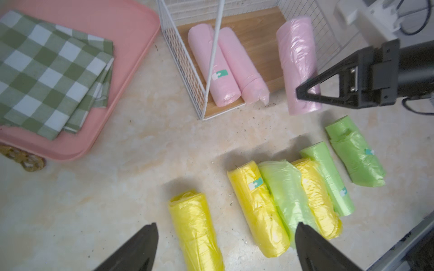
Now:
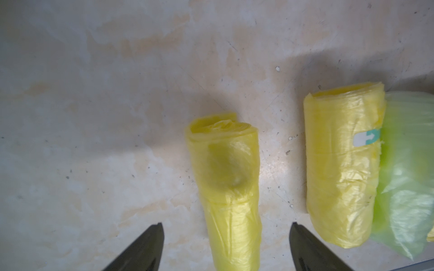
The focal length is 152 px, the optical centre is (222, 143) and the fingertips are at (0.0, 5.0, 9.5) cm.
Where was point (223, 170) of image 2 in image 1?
[188, 218]
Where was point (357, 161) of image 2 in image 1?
[255, 197]
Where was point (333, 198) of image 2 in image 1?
[255, 222]
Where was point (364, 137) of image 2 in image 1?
[253, 184]
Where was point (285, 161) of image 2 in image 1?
[231, 210]
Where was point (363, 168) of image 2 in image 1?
[259, 199]
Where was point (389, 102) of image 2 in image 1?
[261, 167]
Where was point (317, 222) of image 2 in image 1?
[260, 246]
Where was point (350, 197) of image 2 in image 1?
[261, 217]
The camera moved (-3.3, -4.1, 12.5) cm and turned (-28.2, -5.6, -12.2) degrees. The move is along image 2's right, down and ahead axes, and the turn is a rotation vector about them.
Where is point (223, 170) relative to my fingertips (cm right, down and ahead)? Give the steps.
Match in image 1: (188, 218)
Lens distortion: small, but non-square pixels can throw off triangulation
Depth ≈ 10.5 cm
Right of the camera ≈ 0.1 cm
Down from the camera ≈ 1.7 cm
Offset = (right, down, depth) - fingertips = (0.1, 1.7, 10.5) - (0.0, 5.0, 9.5) = (0.1, -3.3, 1.0) cm
Between the fingers? no
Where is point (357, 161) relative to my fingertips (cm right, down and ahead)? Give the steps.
Match in image 1: (255, 197)
Lens distortion: small
With the camera's turn undone = (255, 197) rotated by (28.2, 5.6, 12.2) degrees = (265, 128)
Shift in x = 265 - 357 = -92 px
Pixels from centre = 265 - 222 = 43 px
Depth = (focal length · move right - pixels from centre · move ahead) / shift = (152 · (-3.3) - 43 · 12.5) / (-92) = (-501.6 - 537.5) / (-92) = -1039.1 / (-92) = 11.3 cm
Right of the camera = (x - centre x) · depth / focal length = (357 - 222) · 11.3 / 152 = 10.0 cm
Down from the camera = (y - centre y) · depth / focal length = (161 - 143) · 11.3 / 152 = 1.3 cm
Offset = (right, down, depth) - fingertips = (10.0, 1.3, 11.3) - (0.0, 5.0, 9.5) = (10.0, -3.7, 1.8) cm
Between the fingers? no
